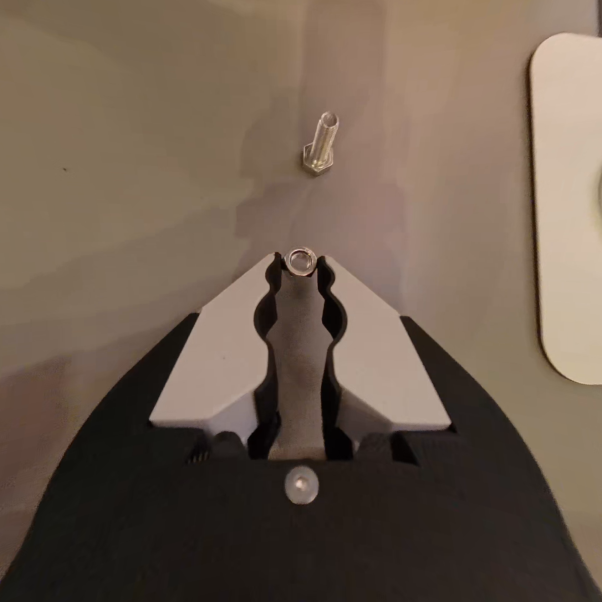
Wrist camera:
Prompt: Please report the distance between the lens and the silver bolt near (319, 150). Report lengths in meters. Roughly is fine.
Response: 0.15 meters

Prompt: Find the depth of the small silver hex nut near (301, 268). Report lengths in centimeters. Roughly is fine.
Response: 14 centimeters

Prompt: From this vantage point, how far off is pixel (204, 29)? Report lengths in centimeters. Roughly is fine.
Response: 16 centimeters

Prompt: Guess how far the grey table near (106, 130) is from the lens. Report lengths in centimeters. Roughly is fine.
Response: 15 centimeters

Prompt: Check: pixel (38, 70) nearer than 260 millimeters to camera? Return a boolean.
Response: true

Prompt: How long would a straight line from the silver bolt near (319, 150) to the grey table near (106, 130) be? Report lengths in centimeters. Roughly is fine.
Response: 12 centimeters

